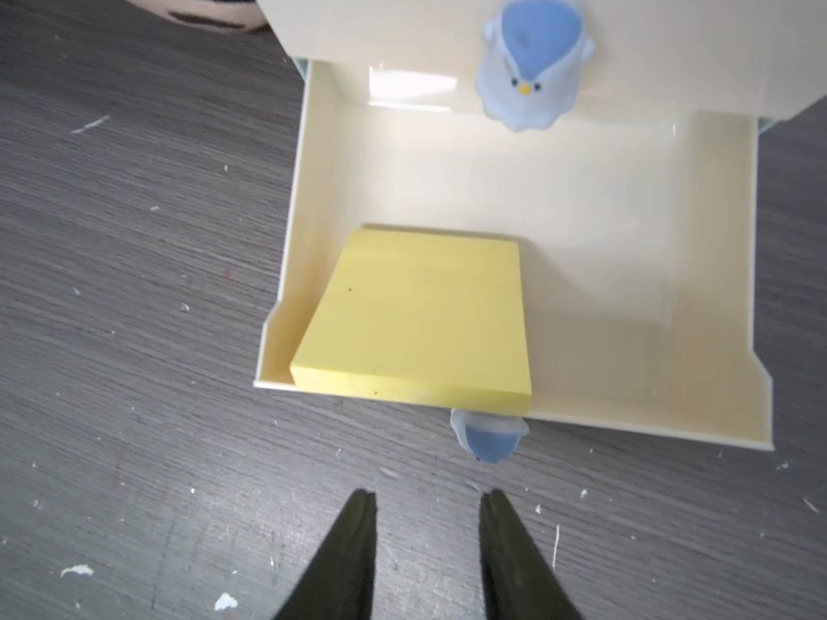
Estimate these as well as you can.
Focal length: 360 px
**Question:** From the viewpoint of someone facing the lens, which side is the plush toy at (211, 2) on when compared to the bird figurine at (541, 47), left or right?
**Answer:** right

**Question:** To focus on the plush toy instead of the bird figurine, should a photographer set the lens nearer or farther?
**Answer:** farther

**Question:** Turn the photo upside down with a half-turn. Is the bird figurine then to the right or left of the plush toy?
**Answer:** left

